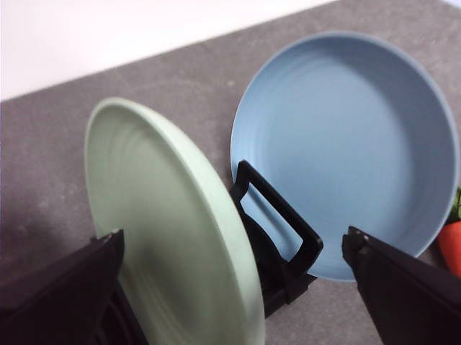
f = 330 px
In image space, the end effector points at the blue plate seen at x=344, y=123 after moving up.
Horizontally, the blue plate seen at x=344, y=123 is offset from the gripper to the right.
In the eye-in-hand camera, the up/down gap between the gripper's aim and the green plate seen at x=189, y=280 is 5.9 centimetres down.
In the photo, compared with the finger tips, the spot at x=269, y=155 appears higher.
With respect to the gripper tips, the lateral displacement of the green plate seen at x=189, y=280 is 2.8 centimetres left.
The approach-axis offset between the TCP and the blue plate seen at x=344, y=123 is 16.1 centimetres.
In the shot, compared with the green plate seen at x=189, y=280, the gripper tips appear higher.
